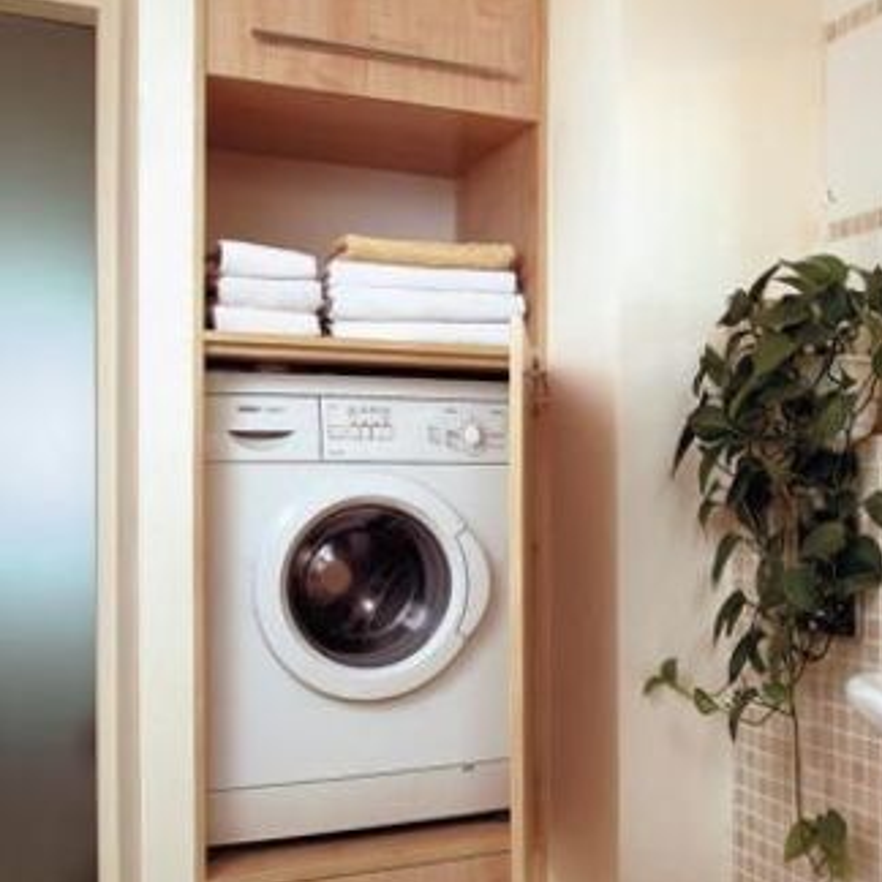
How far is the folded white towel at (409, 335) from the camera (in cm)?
204.9
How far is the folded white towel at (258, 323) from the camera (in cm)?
194.5
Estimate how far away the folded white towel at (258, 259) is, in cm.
194.6
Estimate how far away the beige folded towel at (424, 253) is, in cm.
207.2
